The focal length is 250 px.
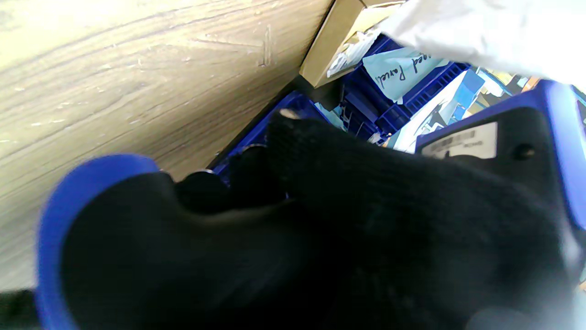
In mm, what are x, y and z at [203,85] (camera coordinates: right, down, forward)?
(-80, -65, 211)

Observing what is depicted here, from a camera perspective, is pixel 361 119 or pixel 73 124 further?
pixel 361 119

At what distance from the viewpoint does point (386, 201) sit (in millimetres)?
70

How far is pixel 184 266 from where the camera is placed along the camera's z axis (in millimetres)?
63

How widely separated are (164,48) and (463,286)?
0.186 m

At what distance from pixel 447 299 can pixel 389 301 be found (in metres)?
0.014

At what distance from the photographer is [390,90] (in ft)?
1.383

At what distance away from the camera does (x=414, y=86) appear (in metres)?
0.414

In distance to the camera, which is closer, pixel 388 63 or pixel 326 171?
pixel 326 171

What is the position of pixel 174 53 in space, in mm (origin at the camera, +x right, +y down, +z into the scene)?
(-81, -72, 164)

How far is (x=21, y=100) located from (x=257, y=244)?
0.146 metres

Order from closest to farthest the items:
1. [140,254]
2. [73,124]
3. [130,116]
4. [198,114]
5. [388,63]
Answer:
[140,254]
[73,124]
[130,116]
[198,114]
[388,63]

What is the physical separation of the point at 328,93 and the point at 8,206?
0.440 metres

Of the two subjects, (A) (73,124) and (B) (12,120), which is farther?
(A) (73,124)

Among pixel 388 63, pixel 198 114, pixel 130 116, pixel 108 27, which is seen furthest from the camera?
pixel 388 63

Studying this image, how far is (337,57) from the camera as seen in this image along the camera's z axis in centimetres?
28.3

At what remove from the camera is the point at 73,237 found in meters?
0.062

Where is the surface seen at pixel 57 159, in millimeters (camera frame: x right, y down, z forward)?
(-160, -2, 165)

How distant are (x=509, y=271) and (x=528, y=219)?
0.015 metres

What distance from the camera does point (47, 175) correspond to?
17.0 cm

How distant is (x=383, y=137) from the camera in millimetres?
449

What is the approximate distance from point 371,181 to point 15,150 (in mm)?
194

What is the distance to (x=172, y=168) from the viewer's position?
292 mm
